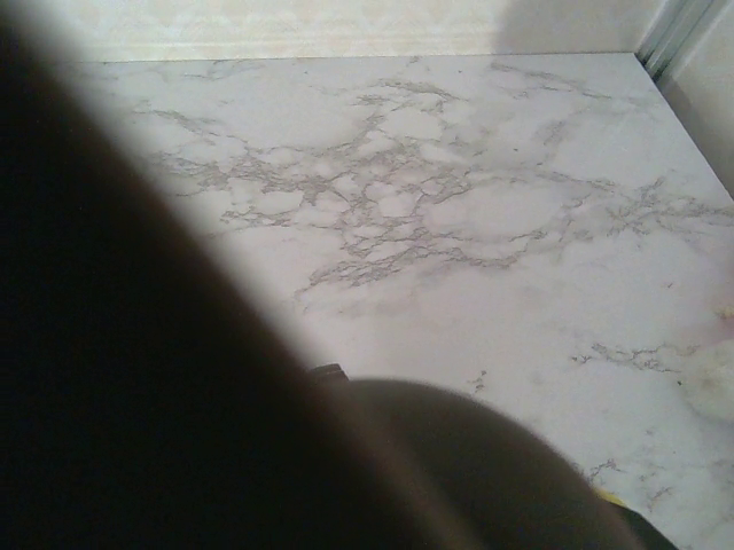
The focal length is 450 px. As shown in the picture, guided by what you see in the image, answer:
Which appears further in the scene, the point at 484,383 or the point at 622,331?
the point at 622,331

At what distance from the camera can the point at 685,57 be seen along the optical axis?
472 mm

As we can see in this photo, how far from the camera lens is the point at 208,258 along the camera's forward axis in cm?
33.1

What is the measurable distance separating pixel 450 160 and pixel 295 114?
0.486 feet

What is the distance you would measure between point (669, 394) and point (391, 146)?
286mm

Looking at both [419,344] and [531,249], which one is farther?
[531,249]

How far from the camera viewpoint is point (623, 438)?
0.28 meters

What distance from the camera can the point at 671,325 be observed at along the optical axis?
0.33 metres

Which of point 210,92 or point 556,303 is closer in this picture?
point 556,303

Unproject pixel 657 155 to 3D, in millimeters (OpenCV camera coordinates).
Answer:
(273, -116, 419)

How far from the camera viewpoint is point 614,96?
1.502 ft

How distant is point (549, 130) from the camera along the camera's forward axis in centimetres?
42.7

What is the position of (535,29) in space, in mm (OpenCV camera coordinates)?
(173, -257, 461)

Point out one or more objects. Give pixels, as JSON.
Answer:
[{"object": "dark blurred mass", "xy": [171, 402]}]

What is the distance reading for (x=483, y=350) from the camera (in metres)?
0.31

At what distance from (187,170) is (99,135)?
90 mm

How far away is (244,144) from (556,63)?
0.34 meters

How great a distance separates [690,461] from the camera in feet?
0.92
